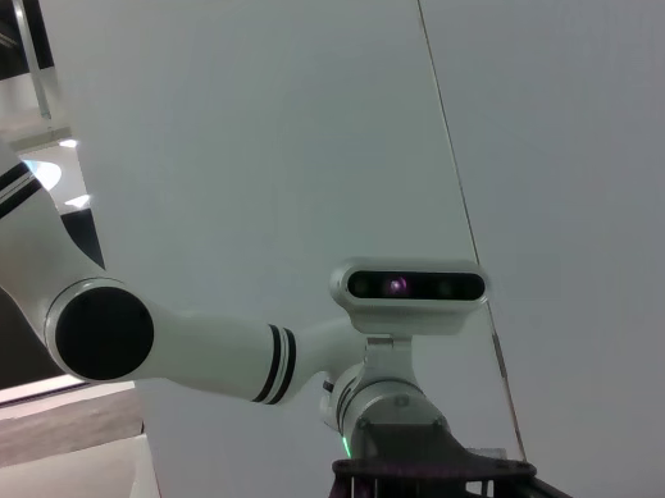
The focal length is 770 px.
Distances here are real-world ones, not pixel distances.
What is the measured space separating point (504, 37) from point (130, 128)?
0.367 metres

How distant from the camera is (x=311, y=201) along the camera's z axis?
29.58 inches

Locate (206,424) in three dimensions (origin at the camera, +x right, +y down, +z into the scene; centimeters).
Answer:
(-12.3, 17.2, 75.6)

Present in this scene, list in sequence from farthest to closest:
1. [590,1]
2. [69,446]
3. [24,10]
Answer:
[69,446] > [24,10] > [590,1]

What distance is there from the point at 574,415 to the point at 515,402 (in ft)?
0.196

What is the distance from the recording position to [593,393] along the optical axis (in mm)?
748

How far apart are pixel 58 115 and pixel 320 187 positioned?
247.0cm

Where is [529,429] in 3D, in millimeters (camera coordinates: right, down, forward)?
(189, 174, 752)

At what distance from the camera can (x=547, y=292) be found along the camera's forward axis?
74.5 cm

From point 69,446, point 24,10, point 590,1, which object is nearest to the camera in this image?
point 590,1

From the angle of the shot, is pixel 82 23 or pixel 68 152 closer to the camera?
pixel 82 23

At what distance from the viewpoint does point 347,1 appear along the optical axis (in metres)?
0.750

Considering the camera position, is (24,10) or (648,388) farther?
(24,10)

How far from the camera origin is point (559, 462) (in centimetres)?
75.6

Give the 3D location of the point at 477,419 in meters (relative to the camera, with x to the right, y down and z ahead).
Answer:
(0.140, 0.165, 0.754)

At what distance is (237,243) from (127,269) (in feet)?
0.364

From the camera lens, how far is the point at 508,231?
74.3cm

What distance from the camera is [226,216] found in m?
0.754

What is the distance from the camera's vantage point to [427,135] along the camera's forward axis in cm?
74.6

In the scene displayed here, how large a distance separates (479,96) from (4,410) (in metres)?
4.247

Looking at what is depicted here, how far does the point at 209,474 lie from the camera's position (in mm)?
759

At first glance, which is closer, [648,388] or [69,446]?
[648,388]

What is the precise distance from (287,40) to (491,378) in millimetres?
381
